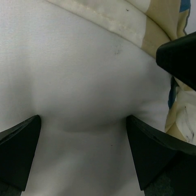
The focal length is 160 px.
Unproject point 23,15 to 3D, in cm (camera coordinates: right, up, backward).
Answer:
(-5.5, 6.1, -11.5)

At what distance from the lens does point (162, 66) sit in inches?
3.78

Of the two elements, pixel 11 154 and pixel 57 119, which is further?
pixel 57 119

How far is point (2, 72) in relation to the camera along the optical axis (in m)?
0.12

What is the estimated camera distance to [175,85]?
0.16 metres

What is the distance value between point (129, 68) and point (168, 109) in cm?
6.3

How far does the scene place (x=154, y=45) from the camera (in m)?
0.14

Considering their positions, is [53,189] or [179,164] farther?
[53,189]

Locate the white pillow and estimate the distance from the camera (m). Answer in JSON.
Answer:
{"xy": [62, 61], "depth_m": 0.125}

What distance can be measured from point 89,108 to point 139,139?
0.05 meters

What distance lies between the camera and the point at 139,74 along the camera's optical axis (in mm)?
140

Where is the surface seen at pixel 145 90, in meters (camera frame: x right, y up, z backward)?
(0.042, 0.007, -0.146)

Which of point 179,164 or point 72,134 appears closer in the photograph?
point 179,164

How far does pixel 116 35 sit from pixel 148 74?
0.141 ft

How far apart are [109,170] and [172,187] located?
0.10 metres

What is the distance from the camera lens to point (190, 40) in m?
0.07

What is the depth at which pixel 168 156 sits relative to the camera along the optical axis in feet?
0.24

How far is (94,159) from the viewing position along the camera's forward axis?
154mm
